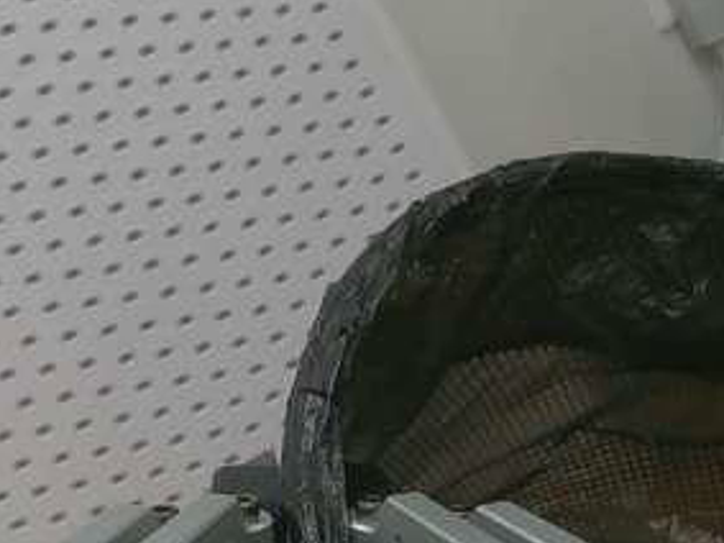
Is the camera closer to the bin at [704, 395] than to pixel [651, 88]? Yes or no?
yes
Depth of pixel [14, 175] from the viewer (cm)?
44.8
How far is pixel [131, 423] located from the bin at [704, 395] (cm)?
27.2
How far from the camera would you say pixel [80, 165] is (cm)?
45.7
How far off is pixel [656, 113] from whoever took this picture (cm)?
115.4
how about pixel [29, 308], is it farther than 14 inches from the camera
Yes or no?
yes
